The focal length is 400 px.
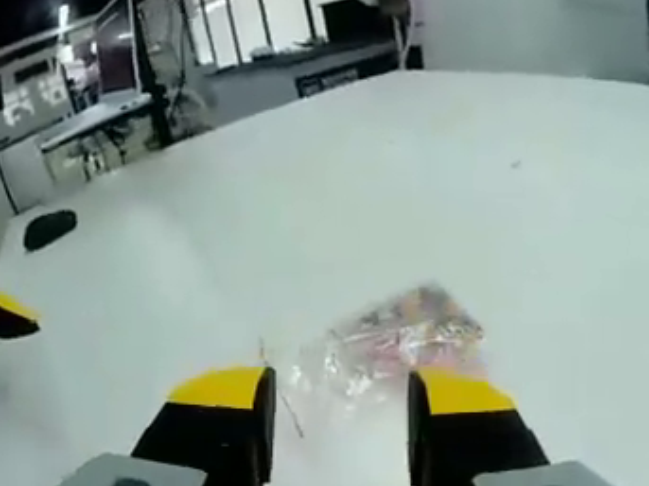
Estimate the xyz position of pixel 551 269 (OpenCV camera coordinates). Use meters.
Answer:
(0.168, 0.025, 0.263)

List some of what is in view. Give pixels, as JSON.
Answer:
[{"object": "clear resealable bag", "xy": [386, 339]}]

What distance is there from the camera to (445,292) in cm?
27.3

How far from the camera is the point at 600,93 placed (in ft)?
2.09

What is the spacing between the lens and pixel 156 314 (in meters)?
0.31

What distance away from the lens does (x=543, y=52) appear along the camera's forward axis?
1929 mm

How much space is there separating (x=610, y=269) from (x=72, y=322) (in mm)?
453

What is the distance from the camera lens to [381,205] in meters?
0.41

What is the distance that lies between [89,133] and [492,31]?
7.803 ft

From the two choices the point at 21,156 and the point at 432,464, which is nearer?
the point at 432,464

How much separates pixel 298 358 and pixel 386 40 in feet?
9.46

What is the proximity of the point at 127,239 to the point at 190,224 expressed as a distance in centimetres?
8.7

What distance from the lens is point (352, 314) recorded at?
0.27m

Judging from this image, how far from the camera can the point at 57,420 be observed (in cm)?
21.3

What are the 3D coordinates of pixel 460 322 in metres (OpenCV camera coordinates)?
(0.087, 0.053, 0.244)

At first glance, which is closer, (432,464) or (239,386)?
(432,464)

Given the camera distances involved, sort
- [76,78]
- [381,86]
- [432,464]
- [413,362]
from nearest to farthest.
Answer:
[432,464] → [413,362] → [381,86] → [76,78]

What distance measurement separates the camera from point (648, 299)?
0.20 metres
